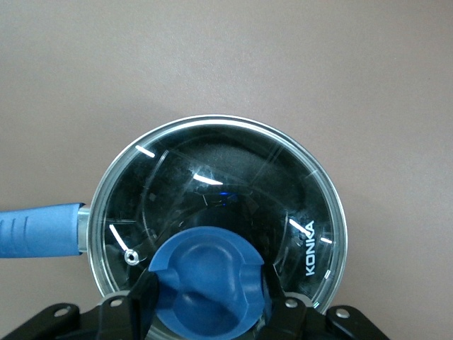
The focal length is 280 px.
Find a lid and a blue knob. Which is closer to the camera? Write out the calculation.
Lid: at (219, 206), depth: about 17.9 cm
Blue knob: at (209, 276), depth: about 13.4 cm
Comparison: 13.4 < 17.9
Closer to the camera: blue knob
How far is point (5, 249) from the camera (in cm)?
18.1
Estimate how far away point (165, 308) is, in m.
0.132
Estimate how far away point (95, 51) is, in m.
0.251
